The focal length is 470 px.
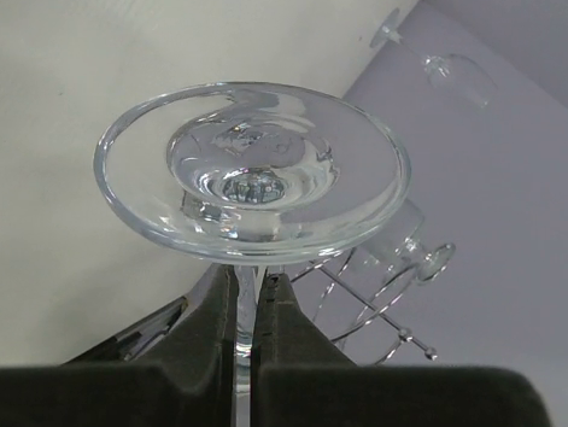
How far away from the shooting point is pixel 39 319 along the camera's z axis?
1.189 ft

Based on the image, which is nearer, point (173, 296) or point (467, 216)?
point (173, 296)

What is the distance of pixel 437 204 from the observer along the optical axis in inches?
35.59

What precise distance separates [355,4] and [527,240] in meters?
0.599

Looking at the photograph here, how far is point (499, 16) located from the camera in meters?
0.755

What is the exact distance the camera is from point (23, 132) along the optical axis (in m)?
0.202

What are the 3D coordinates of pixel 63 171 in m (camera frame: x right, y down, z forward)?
(-0.117, -0.022, 0.249)

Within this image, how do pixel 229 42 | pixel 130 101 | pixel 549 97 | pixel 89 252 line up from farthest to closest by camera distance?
pixel 549 97 → pixel 89 252 → pixel 229 42 → pixel 130 101

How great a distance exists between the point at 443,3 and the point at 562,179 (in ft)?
1.282

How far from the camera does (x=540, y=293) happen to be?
88.2 cm

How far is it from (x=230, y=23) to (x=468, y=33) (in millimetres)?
720

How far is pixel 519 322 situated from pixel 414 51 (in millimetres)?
553

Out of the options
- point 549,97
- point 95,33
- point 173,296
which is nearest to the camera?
point 95,33

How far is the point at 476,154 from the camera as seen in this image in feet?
2.925

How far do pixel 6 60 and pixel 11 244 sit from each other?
0.123 m

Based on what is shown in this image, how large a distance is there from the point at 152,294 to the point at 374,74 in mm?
583

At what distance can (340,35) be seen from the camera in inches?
21.98

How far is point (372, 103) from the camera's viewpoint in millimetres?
914

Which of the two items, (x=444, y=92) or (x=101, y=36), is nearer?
(x=101, y=36)

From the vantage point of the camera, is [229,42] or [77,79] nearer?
[77,79]

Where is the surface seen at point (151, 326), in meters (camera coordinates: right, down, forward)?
(-0.230, 0.195, 0.814)

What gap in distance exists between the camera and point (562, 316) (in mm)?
877

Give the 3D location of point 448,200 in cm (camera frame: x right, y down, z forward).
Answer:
(31.3, -2.4, 90.1)
